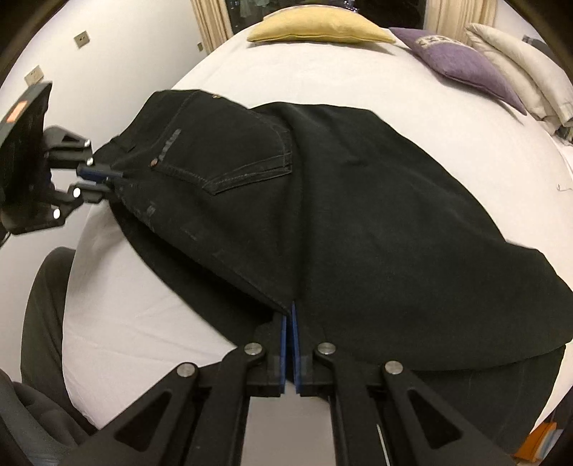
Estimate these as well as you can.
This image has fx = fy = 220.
Relative to the camera, is pixel x=161, y=388 farther off than pixel x=130, y=132? Return a boolean.
False
Relative to the camera, is pixel x=257, y=364 farther off than pixel x=188, y=84? Return a boolean.
False
Relative to the camera, is pixel x=316, y=340 farther off than pixel x=402, y=172? Return a boolean.
False
What is the depth value of pixel x=265, y=361 in inches?
2.7 inches.
Estimate, in the real 3D scene, the distance from pixel x=316, y=340 to pixel x=161, y=388. [inches]
2.3 inches.
